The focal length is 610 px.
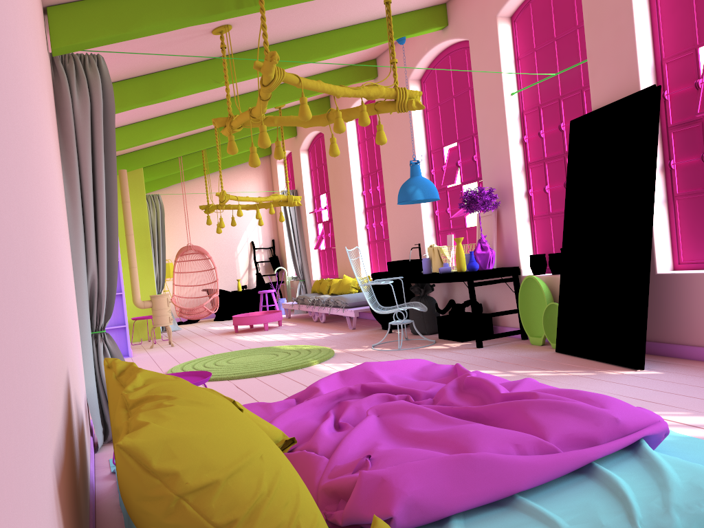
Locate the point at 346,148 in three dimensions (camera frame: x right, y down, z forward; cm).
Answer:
(-10, -219, 1084)

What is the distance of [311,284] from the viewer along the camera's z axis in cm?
1329

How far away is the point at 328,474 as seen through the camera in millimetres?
2149

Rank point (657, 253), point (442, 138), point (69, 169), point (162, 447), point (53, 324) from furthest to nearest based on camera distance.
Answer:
point (442, 138), point (657, 253), point (69, 169), point (53, 324), point (162, 447)

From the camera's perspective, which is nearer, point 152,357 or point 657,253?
point 657,253

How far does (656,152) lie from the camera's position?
4.75 metres

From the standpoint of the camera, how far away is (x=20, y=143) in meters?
1.34

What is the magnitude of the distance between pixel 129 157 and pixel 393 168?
169 inches

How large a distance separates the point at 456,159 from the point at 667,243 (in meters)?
3.42

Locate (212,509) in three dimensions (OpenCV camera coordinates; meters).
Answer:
(-0.33, 0.57, 1.45)

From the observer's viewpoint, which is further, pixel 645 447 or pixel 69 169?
pixel 69 169

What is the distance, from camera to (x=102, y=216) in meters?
4.33

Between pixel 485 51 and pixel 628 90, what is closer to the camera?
pixel 628 90

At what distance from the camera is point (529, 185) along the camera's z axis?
22.4 ft

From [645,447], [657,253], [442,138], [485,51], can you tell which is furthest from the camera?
[442,138]

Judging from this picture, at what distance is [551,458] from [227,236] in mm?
13233

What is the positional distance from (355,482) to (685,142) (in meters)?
4.48

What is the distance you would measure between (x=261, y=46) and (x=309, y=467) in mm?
5472

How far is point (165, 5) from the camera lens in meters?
4.28

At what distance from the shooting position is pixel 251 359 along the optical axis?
7009 mm

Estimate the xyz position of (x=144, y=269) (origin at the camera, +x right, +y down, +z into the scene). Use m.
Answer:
(-3.70, -0.02, 10.88)

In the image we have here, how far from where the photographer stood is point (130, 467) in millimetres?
1331

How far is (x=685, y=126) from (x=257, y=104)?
350 cm
